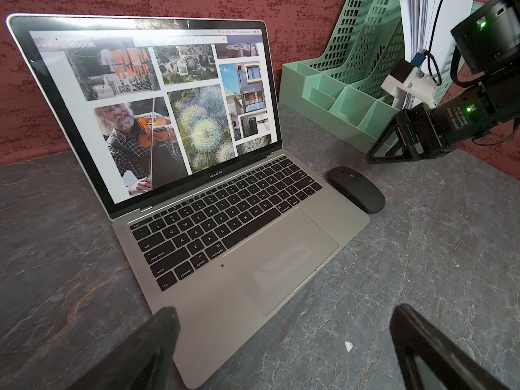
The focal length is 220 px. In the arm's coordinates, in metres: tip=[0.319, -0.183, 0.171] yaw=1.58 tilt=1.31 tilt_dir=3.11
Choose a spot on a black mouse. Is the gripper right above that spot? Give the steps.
Black mouse: pixel (356, 188)
Spot straight below the gripper: (259, 388)
Offset right in the image ≈ 0.153 m
Offset up in the image ≈ 0.264 m
Image right, in the arm's axes = (cos(yaw), sin(yaw)) = (cos(1.58), sin(1.58)) = (-0.009, 1.000)
Image up, in the arm's axes = (-sin(yaw), cos(yaw)) = (-1.000, -0.009)
Move = offset right * image right + offset up * image up = 0.153 * (-0.009, 1.000) + 0.264 * (-1.000, -0.009) = (-0.265, 0.151) m
Target = tip + move = (0.319, -0.183) + (-0.265, 0.151) = (0.054, -0.032) m
Distance to move = sqrt((-0.265)^2 + 0.151^2) = 0.305 m
Lined up (within 0.02 m)? 0.305 >= 0.02, so no
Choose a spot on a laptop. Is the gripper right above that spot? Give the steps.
Laptop: pixel (231, 223)
Spot straight below the gripper: (259, 388)
Offset right in the image ≈ -0.053 m
Offset up in the image ≈ 0.167 m
Image right, in the arm's axes = (cos(yaw), sin(yaw)) = (cos(1.58), sin(1.58)) = (-0.009, 1.000)
Image up, in the arm's axes = (-sin(yaw), cos(yaw)) = (-1.000, -0.009)
Move = offset right * image right + offset up * image up = -0.053 * (-0.009, 1.000) + 0.167 * (-1.000, -0.009) = (-0.167, -0.055) m
Target = tip + move = (0.319, -0.183) + (-0.167, -0.055) = (0.152, -0.238) m
Distance to move = sqrt((-0.167)^2 + (-0.055)^2) = 0.176 m
Lined up (within 0.02 m)? 0.176 >= 0.02, so no
